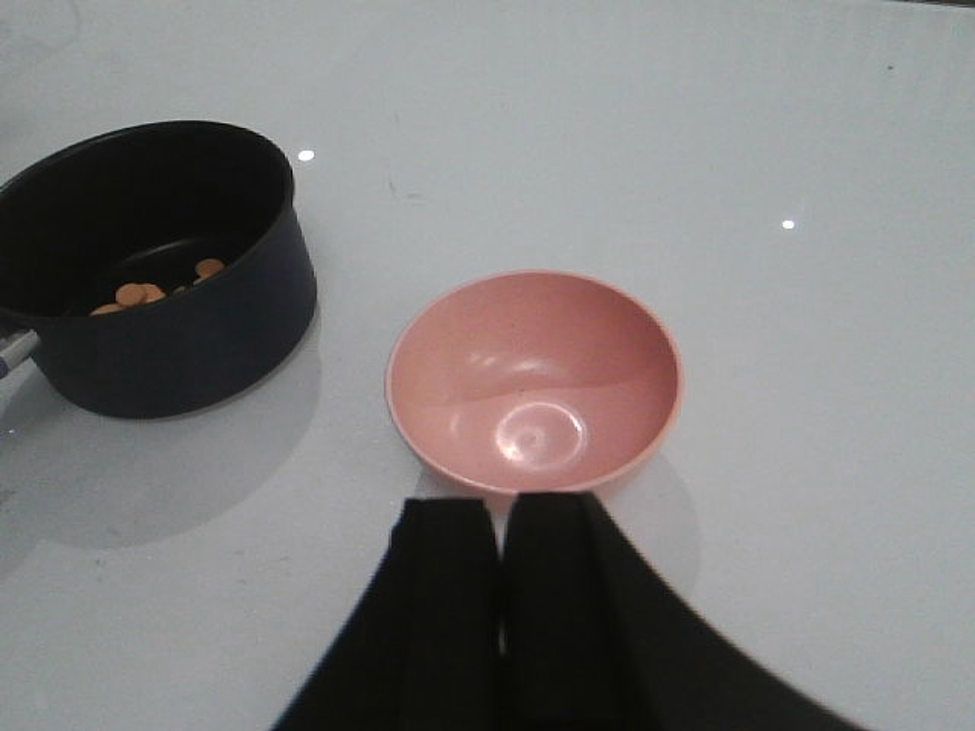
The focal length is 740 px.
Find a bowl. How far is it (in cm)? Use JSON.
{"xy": [533, 381], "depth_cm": 40.6}
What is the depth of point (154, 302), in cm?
36.4
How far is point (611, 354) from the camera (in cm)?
39.3
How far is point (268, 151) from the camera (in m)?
0.449
